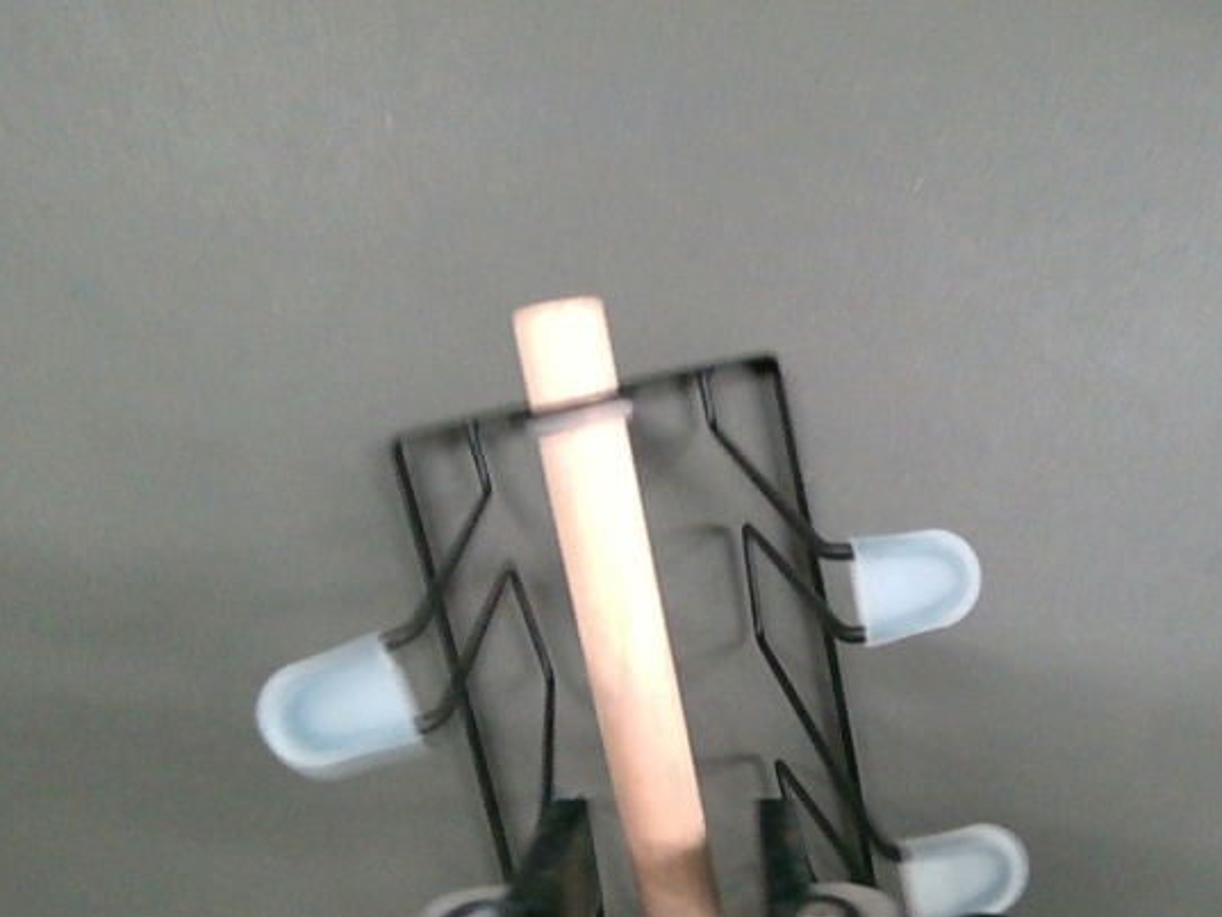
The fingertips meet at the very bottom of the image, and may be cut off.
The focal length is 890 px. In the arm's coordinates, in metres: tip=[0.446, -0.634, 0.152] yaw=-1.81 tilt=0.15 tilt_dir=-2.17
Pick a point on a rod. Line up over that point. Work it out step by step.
Rod: pixel (670, 877)
Where the gripper would land: (675, 889)
Gap right in the picture ≈ -0.001 m
Gap up in the picture ≈ 0.008 m
Picture right, in the arm's axes = (cos(yaw), sin(yaw)) = (cos(-1.81), sin(-1.81)) = (-0.237, -0.972)
Picture up, in the arm's axes = (-sin(yaw), cos(yaw)) = (0.972, -0.237)
Move = gap right × picture right + gap up × picture up = -0.001 × (-0.237, -0.972) + 0.008 × (0.972, -0.237) = (0.008, -0.001) m
New position = tip + move = (0.446, -0.634) + (0.008, -0.001) = (0.454, -0.635) m
Length of the move = √(0.008² + (-0.001)²) = 0.008 m
Lined up before moving (within 0.02 m)? 0.008 < 0.02, so yes
